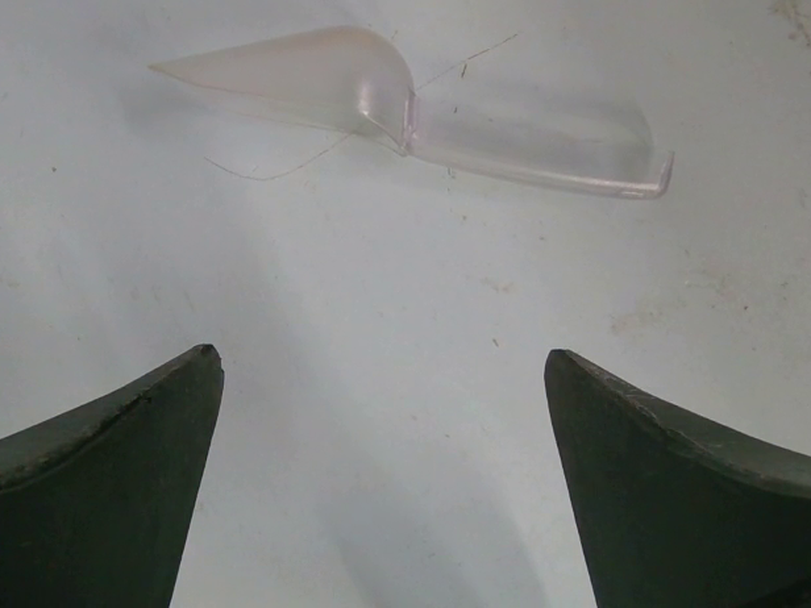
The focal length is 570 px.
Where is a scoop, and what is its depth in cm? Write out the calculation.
Position in the image: (323, 78)
Opposite edges: (224, 50), (670, 168)
Apparent size = √((670 - 224)² + (168 - 50)²) = 461 px
Physical size ≈ 22.4 cm
Depth = focal length · physical size / apparent size = 570 · 22.4 / 461 = 27.7 cm
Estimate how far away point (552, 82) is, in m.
0.26
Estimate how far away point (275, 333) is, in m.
0.30
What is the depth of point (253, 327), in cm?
30.6
